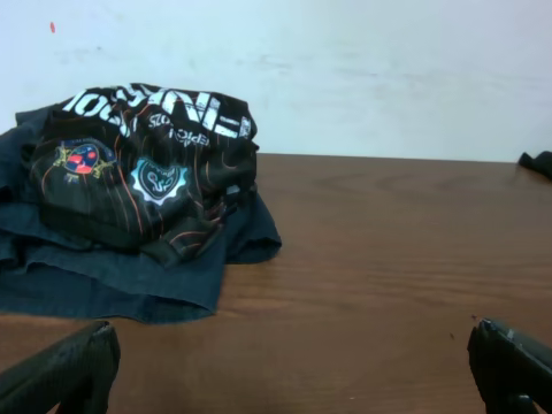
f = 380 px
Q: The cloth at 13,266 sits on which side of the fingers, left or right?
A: Left, I think.
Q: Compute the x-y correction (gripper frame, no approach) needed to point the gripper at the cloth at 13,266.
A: Go 23.2cm to the left and 10.4cm down.
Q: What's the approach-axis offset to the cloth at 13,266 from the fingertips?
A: About 18.0cm.
